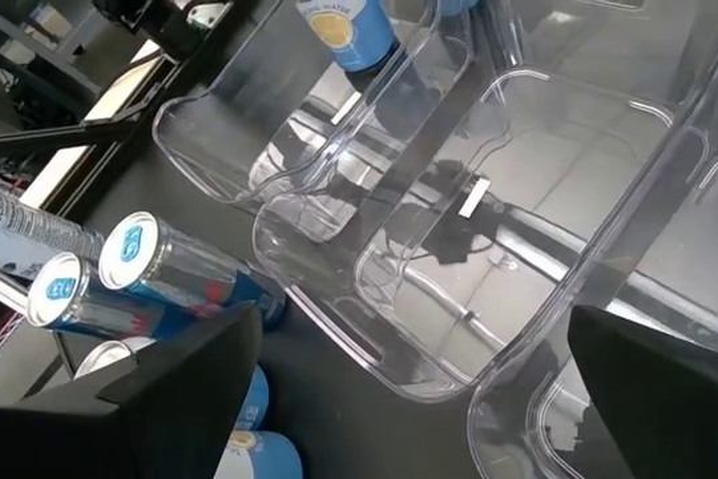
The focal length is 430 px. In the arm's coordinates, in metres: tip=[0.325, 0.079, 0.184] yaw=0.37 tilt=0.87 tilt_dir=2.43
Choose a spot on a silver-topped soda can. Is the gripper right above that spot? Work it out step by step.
Silver-topped soda can: at (160, 265)
Going straight down, the gripper lands at: (507, 357)
Offset right in the picture ≈ -0.199 m
Offset up in the picture ≈ 0.062 m
Picture right, in the arm's axes = (cos(yaw), sin(yaw)) = (cos(0.37), sin(0.37)) = (0.932, 0.362)
Picture up, in the arm's axes = (-sin(yaw), cos(yaw)) = (-0.362, 0.932)
Move = offset right × picture right + offset up × picture up = -0.199 × (0.932, 0.362) + 0.062 × (-0.362, 0.932) = (-0.208, -0.014) m
Goal = tip + move = (0.325, 0.079) + (-0.208, -0.014) = (0.117, 0.065) m
Distance to move = √((-0.208)² + (-0.014)²) = 0.208 m
Lined up (within 0.02 m)? 0.208 ≥ 0.02, so no
